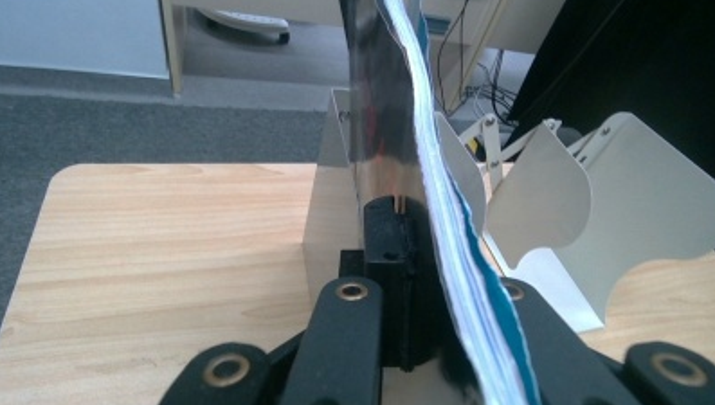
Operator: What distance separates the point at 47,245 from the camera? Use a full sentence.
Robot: The point at 47,245 is at a depth of 0.32 m.
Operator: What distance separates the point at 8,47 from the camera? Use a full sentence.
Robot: The point at 8,47 is at a depth of 1.24 m.
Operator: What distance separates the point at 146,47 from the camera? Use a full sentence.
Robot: The point at 146,47 is at a depth of 1.33 m.
